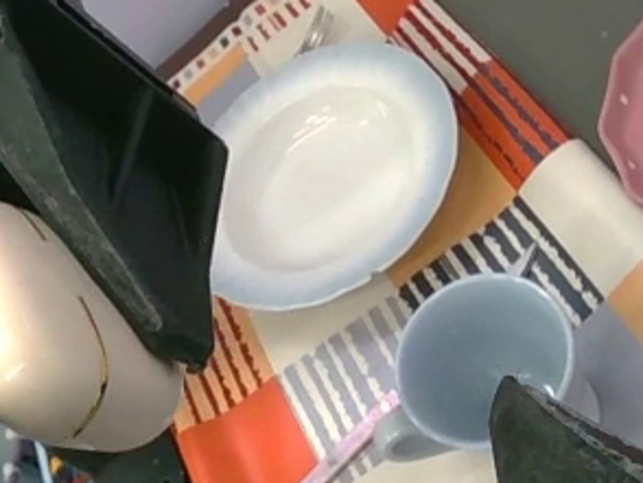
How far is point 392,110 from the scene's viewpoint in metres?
0.59

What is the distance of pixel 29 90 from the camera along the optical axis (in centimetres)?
16.7

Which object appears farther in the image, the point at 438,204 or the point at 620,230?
the point at 438,204

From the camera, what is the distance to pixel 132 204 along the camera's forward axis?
0.18 metres

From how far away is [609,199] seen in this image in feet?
1.61

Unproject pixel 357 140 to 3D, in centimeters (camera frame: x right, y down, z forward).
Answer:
(2.4, -6.9, 60.6)

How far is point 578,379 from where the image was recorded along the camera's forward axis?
0.40 meters

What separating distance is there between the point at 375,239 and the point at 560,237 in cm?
11.2

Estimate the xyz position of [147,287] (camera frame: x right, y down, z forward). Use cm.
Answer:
(-3.1, 0.8, 15.1)

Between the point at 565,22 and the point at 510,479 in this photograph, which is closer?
the point at 510,479

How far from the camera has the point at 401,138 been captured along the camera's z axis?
0.58 metres

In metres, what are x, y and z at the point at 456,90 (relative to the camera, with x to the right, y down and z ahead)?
(0.090, -0.101, 0.594)

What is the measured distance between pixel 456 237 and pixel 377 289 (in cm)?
6.0

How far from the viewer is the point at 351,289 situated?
22.42 inches

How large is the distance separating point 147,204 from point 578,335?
35.3 cm

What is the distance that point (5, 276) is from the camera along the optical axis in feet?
0.46

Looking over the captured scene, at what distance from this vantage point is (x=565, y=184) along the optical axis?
0.51 m

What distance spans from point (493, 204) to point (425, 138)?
0.06 m

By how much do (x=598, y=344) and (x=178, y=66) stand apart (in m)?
0.46

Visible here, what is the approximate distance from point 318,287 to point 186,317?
0.39 m

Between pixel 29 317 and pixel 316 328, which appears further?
pixel 316 328

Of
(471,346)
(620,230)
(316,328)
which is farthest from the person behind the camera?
(316,328)

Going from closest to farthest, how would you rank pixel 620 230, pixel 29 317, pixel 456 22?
1. pixel 29 317
2. pixel 620 230
3. pixel 456 22
